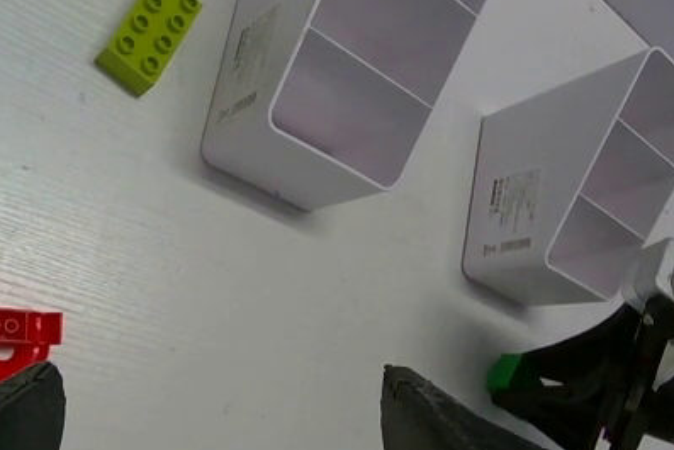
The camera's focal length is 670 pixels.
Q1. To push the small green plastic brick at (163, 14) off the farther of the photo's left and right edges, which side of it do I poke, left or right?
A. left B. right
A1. A.

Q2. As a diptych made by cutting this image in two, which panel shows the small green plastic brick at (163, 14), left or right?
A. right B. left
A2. B.

